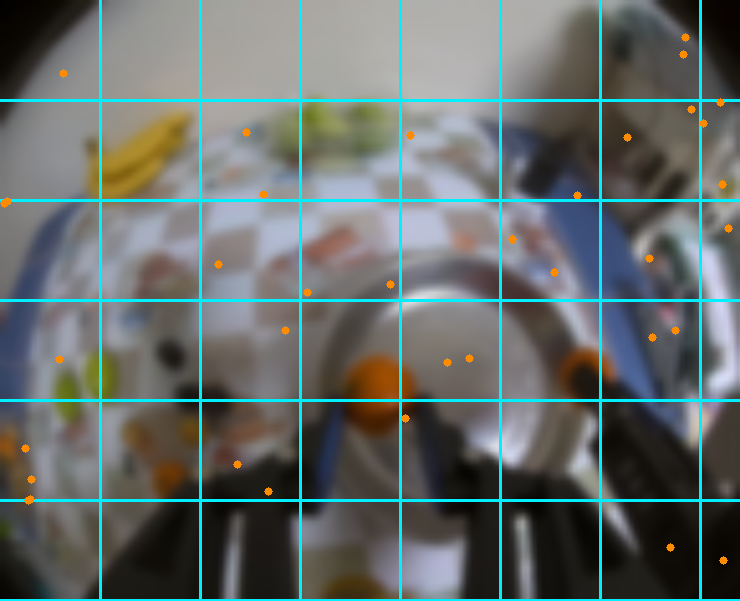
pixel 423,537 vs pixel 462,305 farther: pixel 462,305
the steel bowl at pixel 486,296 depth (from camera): 0.251 m
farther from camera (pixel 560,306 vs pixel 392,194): pixel 392,194
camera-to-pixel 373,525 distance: 0.178 m
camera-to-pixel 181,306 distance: 0.234 m
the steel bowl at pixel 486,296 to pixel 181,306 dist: 0.296 m
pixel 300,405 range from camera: 0.212 m
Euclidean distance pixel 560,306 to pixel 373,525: 0.280 m
